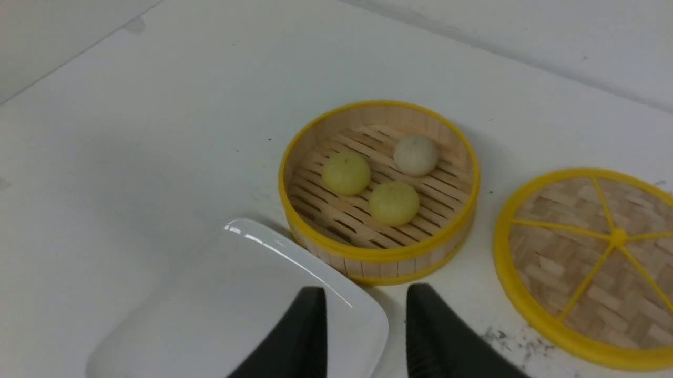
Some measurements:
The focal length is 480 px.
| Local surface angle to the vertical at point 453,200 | 83° |
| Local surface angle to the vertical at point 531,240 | 75° |
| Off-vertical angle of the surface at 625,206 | 81° |
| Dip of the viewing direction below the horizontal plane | 51° |
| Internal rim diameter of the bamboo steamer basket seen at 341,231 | 8 inches |
